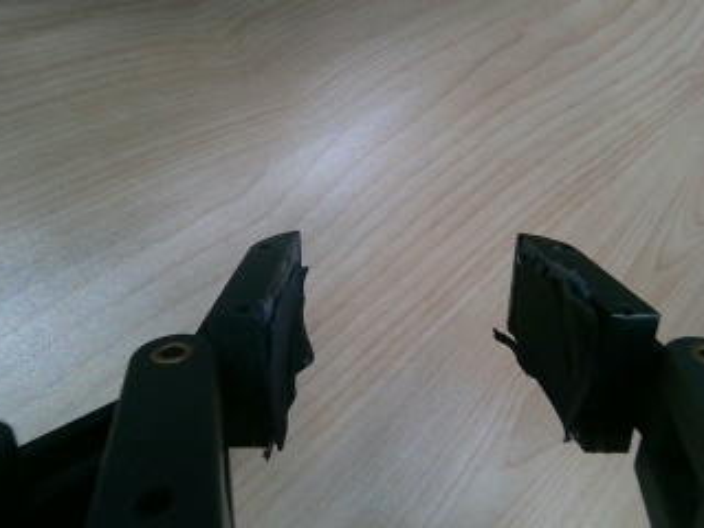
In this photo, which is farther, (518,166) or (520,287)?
(518,166)

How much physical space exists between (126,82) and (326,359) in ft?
0.347

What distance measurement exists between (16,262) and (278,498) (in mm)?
93

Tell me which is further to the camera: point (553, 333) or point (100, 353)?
point (100, 353)

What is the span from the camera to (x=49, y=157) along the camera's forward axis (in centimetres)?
13.3

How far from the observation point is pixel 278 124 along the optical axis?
16.4 centimetres

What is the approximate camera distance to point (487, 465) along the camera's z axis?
15.9cm

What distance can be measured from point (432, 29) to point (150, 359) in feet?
0.623

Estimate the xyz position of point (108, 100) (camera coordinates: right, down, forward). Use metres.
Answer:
(-0.073, -0.049, 0.144)

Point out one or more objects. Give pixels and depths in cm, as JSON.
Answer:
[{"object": "wooden table", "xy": [115, 133], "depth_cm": 14.2}]

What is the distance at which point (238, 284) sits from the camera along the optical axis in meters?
0.082

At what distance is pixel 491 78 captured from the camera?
0.695 ft

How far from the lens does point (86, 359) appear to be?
0.405ft

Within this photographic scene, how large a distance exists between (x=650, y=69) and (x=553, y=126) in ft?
0.329

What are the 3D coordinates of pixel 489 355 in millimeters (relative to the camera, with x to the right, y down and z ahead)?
(50, 33, 171)

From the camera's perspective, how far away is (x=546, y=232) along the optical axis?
0.200 meters

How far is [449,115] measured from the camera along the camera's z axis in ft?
0.642

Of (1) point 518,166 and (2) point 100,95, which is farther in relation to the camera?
(1) point 518,166
